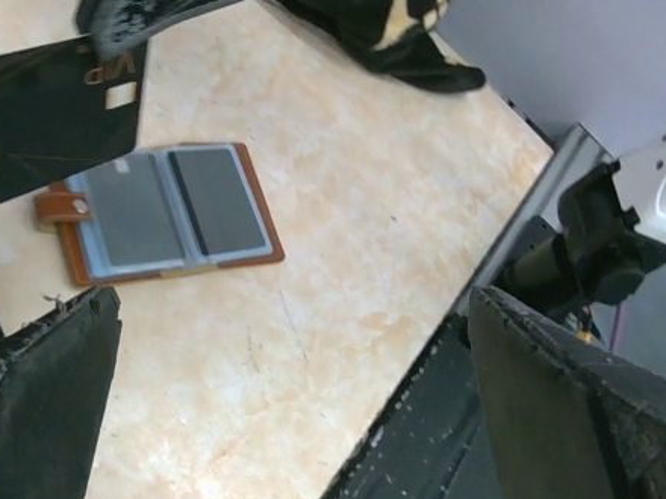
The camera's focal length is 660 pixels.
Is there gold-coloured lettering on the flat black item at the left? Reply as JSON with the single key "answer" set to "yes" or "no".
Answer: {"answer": "yes"}
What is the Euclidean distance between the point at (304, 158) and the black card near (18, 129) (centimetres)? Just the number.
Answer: 37.7
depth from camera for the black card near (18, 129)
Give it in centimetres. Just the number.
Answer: 18.7
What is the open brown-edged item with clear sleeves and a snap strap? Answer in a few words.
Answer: A card holder wallet
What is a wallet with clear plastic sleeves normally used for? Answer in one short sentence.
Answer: It is used to carry and protect cards.
